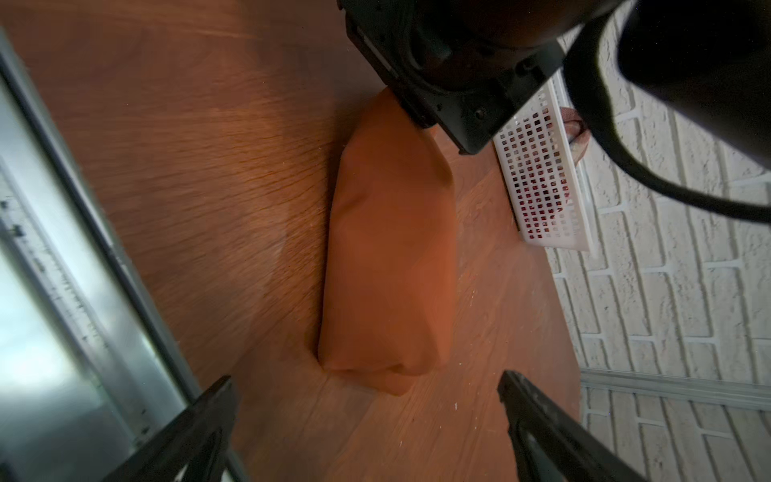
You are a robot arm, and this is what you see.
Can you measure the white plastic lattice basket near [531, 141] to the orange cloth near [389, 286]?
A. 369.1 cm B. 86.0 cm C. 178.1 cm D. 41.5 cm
D. 41.5 cm
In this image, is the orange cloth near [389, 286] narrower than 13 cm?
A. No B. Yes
B. Yes
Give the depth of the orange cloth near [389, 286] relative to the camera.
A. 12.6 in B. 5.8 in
B. 5.8 in
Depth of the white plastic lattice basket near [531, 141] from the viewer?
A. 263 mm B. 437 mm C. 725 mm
B. 437 mm
